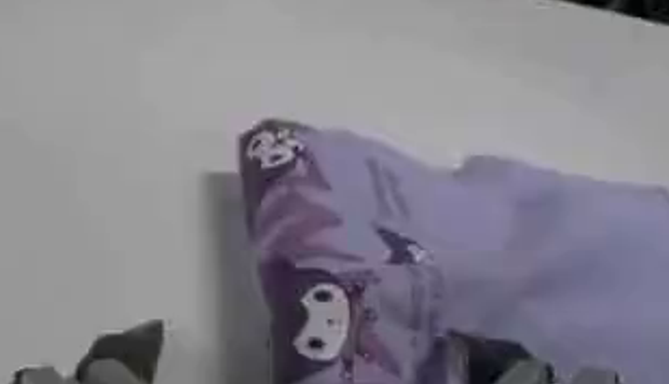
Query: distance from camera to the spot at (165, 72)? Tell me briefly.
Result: 334 millimeters.
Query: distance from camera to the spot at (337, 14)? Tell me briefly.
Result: 458 millimeters.
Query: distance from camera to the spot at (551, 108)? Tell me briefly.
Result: 454 millimeters.
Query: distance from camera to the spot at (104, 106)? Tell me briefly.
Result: 296 millimeters.
